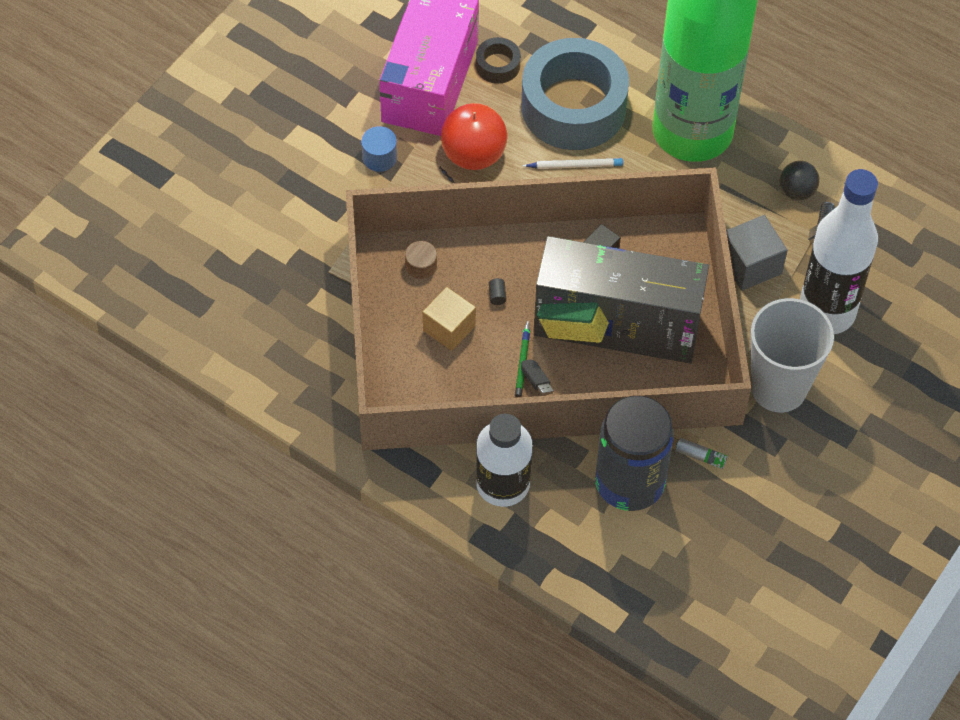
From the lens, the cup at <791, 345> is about 228 cm away.
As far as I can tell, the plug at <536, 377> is 227 cm from the camera.
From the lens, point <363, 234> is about 238 cm away.
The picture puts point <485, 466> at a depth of 217 cm.
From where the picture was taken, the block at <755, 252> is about 232 cm away.
